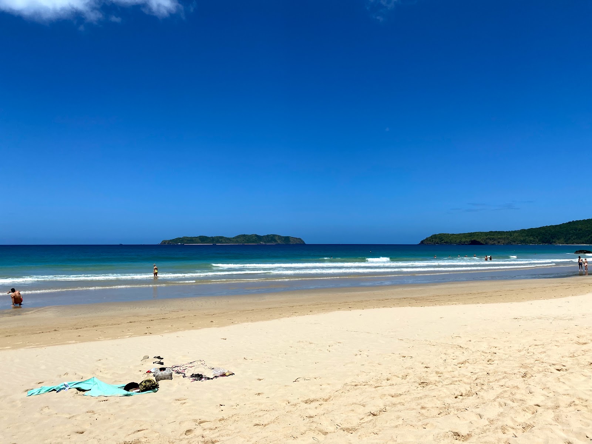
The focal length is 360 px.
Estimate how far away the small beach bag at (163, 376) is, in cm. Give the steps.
Edges: (154, 376), (172, 373)
True size ≈ 30.2 cm
Apparent size = √((172 − 154)² + (376 − 373)²) = 18 px
Depth = focal length × true size / apparent size = 360 × 30.2 / 18 = 604.0 cm
